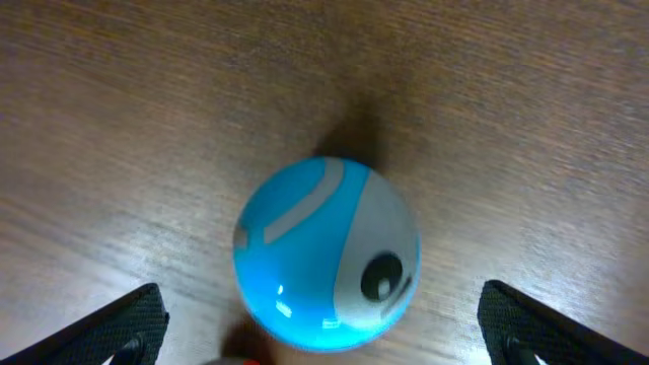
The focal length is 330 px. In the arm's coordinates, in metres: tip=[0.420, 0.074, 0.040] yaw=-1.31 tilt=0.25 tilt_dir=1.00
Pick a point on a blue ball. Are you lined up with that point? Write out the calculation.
Blue ball: pixel (328, 248)
Going straight down, the gripper lands at: (321, 299)
Offset right in the image ≈ 0.002 m
Offset up in the image ≈ 0.020 m
Image right, in the arm's axes = (cos(yaw), sin(yaw)) = (cos(-1.31), sin(-1.31)) = (0.258, -0.966)
Image up, in the arm's axes = (-sin(yaw), cos(yaw)) = (0.966, 0.258)
Move = offset right × image right + offset up × image up = 0.002 × (0.258, -0.966) + 0.020 × (0.966, 0.258) = (0.020, 0.003) m
Goal = tip + move = (0.420, 0.074) + (0.020, 0.003) = (0.440, 0.077) m
Length of the move = √(0.020² + 0.003²) = 0.02022 m
Lined up (within 0.02 m)? 0.02022 ≥ 0.02, so no
